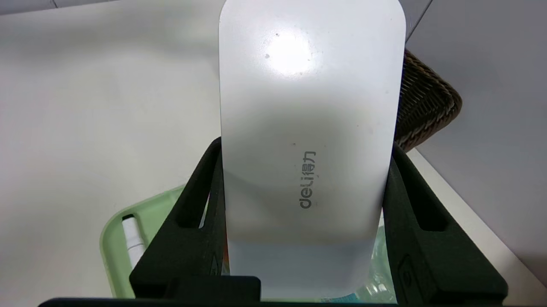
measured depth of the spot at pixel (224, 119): 10.6 centimetres
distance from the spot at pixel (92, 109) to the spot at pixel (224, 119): 35.8 centimetres
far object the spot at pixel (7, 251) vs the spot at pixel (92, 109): the spot at pixel (92, 109)
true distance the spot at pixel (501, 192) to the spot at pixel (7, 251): 55.2 centimetres
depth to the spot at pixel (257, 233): 11.8 centimetres
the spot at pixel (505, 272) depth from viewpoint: 35.1 centimetres
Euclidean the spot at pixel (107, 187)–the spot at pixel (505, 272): 50.1 centimetres
